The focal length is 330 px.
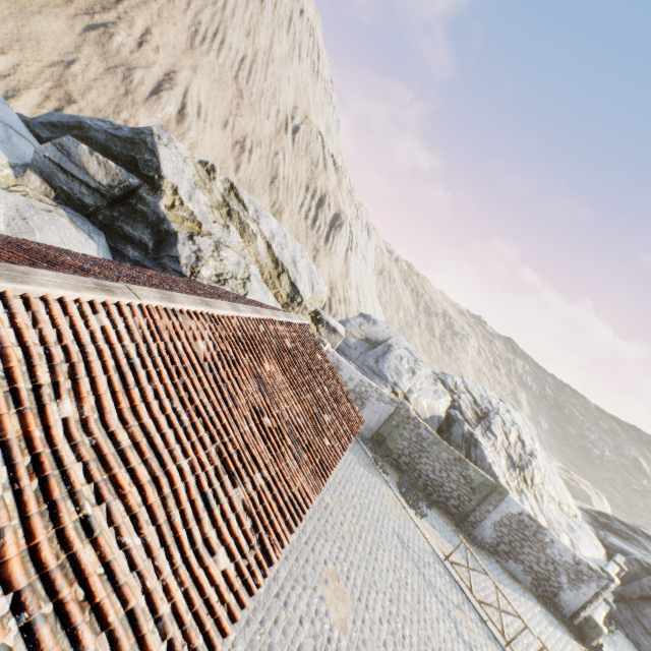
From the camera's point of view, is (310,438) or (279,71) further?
(279,71)

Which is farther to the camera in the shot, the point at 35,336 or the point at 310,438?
the point at 310,438

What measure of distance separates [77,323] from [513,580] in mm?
21490

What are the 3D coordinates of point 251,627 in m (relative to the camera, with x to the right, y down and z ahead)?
(-1.50, 6.13, 6.62)

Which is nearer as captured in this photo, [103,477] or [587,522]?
[103,477]

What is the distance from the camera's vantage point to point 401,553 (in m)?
12.0

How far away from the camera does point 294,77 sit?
174ft

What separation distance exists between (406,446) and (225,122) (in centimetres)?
3806

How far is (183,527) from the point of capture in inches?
143

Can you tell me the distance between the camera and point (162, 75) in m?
30.8

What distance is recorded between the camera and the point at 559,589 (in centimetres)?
1622

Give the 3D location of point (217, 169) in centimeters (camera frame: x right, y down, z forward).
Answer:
(-565, -814, 1697)

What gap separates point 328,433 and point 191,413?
4.37 m

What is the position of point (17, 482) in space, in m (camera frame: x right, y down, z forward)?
(-2.47, 1.26, 2.61)

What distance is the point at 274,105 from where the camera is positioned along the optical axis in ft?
148

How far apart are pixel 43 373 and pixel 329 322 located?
1666cm

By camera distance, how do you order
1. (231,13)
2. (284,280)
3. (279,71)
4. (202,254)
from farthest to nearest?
(279,71), (231,13), (284,280), (202,254)

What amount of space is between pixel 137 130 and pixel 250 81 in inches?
1358

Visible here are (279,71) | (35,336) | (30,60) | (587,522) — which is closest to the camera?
(35,336)

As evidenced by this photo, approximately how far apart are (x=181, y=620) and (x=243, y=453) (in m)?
2.23

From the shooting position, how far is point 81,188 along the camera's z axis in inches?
523

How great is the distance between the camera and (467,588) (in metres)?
12.9

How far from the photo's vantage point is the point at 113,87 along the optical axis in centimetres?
2659
